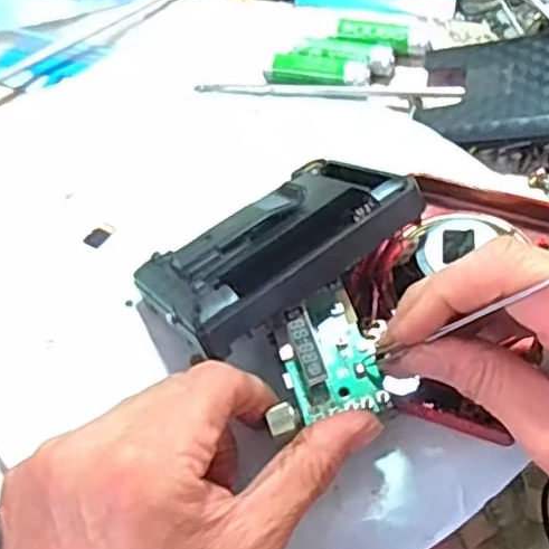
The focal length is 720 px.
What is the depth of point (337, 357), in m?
0.282
